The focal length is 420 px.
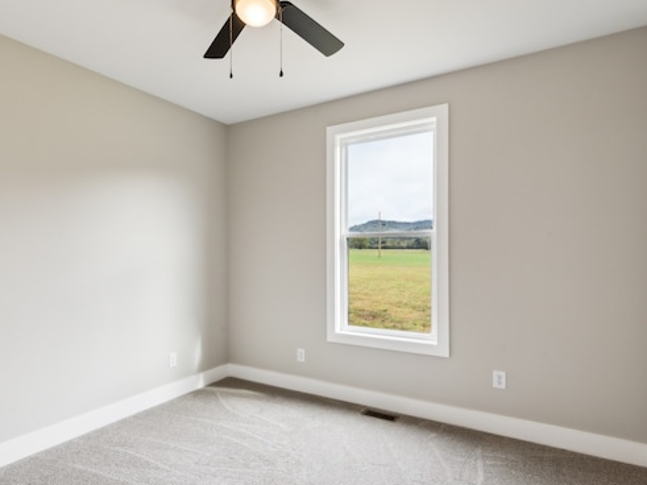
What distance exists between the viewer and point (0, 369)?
241 centimetres

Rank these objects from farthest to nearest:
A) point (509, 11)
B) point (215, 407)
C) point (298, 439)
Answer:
point (215, 407) > point (298, 439) > point (509, 11)

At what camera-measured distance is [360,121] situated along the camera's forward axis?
3527 millimetres

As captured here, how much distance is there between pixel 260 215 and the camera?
406cm

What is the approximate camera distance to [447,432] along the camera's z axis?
297cm

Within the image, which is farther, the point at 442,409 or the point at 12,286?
the point at 442,409

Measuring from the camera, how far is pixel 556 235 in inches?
110

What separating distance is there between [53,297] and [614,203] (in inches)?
143

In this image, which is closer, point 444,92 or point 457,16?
point 457,16

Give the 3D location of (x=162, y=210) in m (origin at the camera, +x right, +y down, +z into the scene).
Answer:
(-1.39, -0.28, 3.52)

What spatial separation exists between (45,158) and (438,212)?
2.78 meters

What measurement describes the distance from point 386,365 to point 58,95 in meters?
3.14

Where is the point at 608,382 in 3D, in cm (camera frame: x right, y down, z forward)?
(173, 86, 265)

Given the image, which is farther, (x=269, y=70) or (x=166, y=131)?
(x=166, y=131)

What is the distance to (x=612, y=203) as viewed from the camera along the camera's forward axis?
2.64 meters

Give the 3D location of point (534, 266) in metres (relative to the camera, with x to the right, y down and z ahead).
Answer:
(1.40, 0.16, 2.86)

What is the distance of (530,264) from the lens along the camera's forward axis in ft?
9.42

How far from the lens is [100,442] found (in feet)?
8.93

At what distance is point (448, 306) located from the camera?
10.3ft

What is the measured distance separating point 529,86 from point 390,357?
2216mm

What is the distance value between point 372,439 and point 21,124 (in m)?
3.09

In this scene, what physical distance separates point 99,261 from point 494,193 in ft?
9.53

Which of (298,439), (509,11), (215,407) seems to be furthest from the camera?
(215,407)
